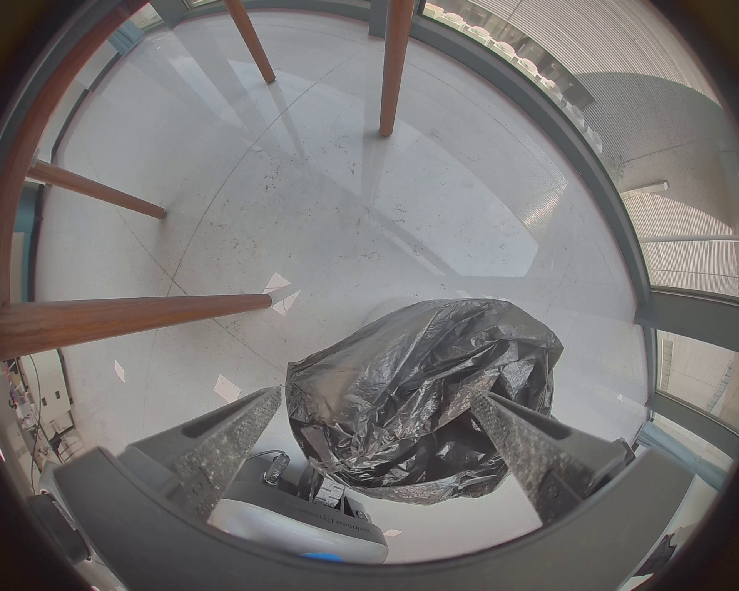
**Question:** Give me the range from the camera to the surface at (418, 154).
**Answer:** That's 35.6 cm.

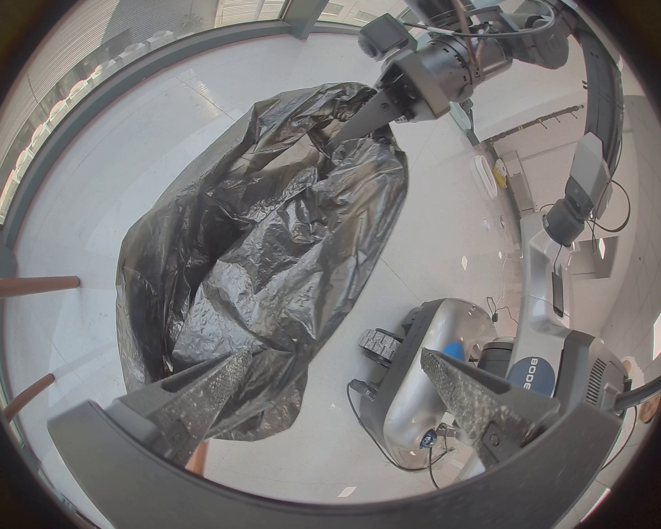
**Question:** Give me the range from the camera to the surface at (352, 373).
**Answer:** That's 48.2 cm.

